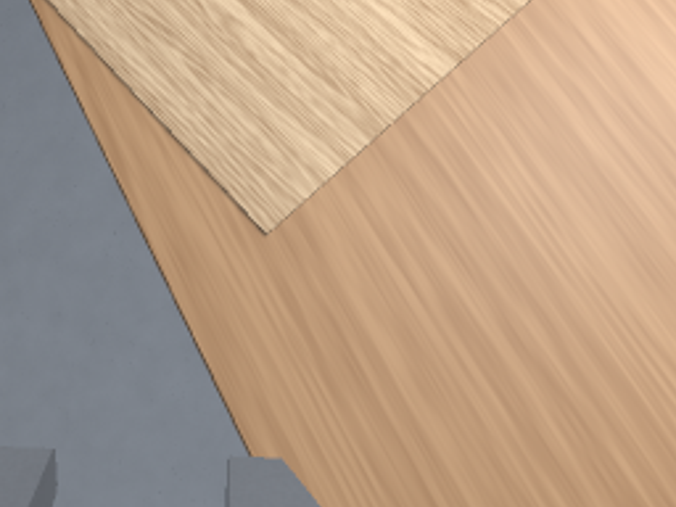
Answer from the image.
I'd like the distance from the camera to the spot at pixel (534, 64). The scene depth at the spot at pixel (534, 64) is 398 mm.
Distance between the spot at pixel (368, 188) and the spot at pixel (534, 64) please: The actual distance between the spot at pixel (368, 188) and the spot at pixel (534, 64) is close to 122 mm.
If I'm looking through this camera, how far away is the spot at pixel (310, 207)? The spot at pixel (310, 207) is at a depth of 379 mm.
